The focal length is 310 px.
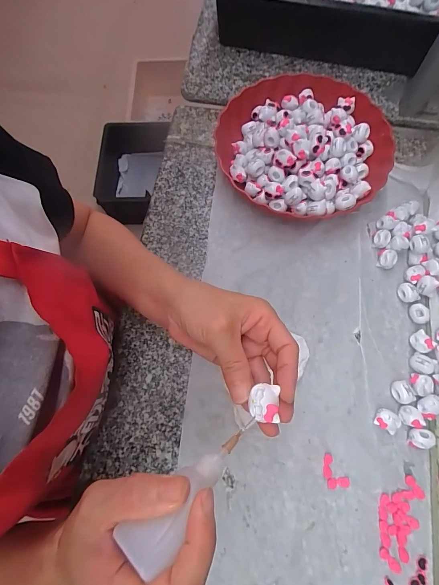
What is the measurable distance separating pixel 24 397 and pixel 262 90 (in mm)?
510

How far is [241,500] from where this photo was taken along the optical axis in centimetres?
34.7

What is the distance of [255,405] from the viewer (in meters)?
0.215

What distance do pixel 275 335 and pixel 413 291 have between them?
26.0cm

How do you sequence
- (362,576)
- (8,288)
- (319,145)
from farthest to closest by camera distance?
1. (319,145)
2. (362,576)
3. (8,288)

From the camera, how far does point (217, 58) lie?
0.557 metres

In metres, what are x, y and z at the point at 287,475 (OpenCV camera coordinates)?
(0.076, 0.207, 0.352)

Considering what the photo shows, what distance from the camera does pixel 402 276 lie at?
1.371ft

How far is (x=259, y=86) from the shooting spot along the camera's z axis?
0.480 m

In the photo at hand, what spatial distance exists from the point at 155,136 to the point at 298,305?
3.949 ft

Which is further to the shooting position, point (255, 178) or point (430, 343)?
point (255, 178)

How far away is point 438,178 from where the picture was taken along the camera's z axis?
443 millimetres

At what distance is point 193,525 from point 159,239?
14.33 inches

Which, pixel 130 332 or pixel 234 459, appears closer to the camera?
pixel 234 459

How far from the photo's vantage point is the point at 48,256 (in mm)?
238

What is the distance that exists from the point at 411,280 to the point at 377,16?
39.7 centimetres

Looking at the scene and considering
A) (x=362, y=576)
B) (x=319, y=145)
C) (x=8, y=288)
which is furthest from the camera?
(x=319, y=145)

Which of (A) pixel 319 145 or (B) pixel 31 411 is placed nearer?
(B) pixel 31 411

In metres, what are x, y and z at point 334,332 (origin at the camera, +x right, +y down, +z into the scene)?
(0.147, 0.051, 0.401)

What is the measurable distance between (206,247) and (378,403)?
0.296 meters

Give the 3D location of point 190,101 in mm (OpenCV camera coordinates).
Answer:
(-50, -330, 538)

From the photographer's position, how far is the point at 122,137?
135.0cm

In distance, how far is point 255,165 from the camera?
0.437 metres
